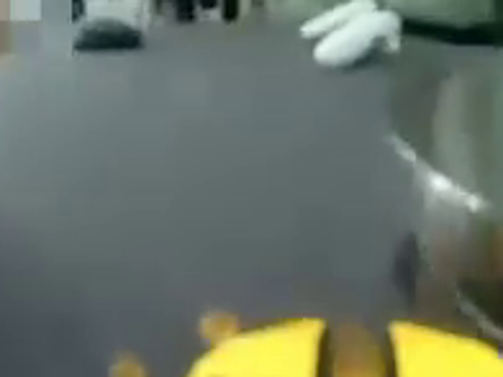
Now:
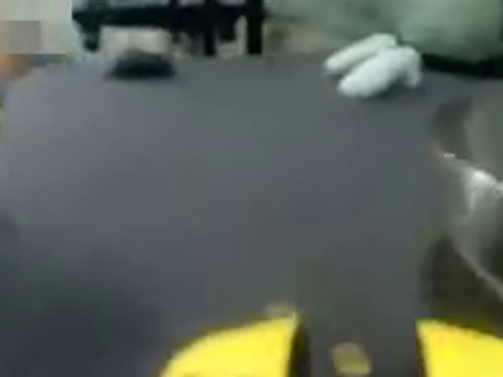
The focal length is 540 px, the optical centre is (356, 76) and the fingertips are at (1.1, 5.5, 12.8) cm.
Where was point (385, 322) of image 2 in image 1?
[357, 322]
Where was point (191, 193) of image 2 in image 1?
[148, 181]
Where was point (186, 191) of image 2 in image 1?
[143, 178]
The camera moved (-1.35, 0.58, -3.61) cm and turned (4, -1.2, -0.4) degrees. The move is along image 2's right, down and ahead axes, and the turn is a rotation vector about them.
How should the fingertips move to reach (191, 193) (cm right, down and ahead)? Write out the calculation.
Same point in image 1: (148, 181)
Lens distortion: too large to triangulate
Estimated depth ≈ 35.7 cm
Right of the camera ≈ -11.5 cm
Down from the camera ≈ 8.2 cm
Offset = (right, down, depth) − fingertips = (-11.5, 8.2, 35.7) − (1.1, 5.5, 12.8) = (-12.6, 2.7, 22.9) cm
Would closing now pinch that exact spot? no
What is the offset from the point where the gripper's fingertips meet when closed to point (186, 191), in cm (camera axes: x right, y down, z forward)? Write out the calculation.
Same point in image 1: (143, 178)
Lens distortion: too large to triangulate
Estimated depth ≈ 36.0 cm
Right of the camera ≈ -12.0 cm
Down from the camera ≈ 8.1 cm
Offset = (right, down, depth) − fingertips = (-12.0, 8.1, 36.0) − (1.1, 5.5, 12.8) = (-13.1, 2.6, 23.2) cm
Would closing now pinch that exact spot? no
